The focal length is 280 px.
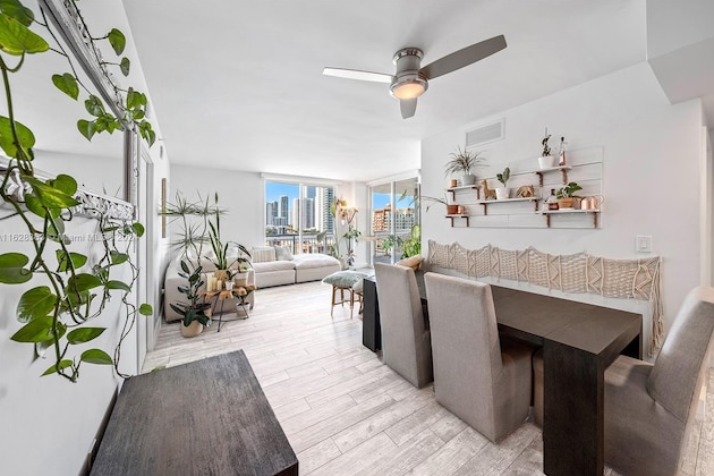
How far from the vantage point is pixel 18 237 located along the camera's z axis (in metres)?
0.51

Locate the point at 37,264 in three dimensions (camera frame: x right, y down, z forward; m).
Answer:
(-0.55, 0.05, 0.48)

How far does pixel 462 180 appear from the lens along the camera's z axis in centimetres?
328

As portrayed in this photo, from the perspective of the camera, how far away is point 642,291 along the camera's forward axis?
84.6 inches

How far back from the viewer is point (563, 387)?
139 cm

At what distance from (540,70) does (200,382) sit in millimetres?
3052

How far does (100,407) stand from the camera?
0.89 m

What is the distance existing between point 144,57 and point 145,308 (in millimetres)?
2024

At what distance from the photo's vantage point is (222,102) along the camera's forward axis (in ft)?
9.10

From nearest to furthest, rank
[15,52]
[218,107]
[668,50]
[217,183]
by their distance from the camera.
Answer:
[15,52] → [668,50] → [218,107] → [217,183]

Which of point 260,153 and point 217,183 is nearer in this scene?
point 260,153

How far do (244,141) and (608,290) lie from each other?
4.50 meters

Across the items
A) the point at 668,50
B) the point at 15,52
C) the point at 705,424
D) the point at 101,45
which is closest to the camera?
the point at 15,52

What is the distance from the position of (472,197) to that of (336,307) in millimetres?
2454

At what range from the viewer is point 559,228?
102 inches

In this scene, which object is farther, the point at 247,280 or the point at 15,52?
the point at 247,280

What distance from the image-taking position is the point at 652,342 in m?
2.10

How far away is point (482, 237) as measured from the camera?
3206 mm

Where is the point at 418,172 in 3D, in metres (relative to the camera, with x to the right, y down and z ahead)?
(1.32, -1.40, 5.97)

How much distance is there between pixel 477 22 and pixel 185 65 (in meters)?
2.10

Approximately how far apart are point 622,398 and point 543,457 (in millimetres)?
515

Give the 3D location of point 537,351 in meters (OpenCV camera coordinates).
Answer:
(1.22, 0.77, 1.90)
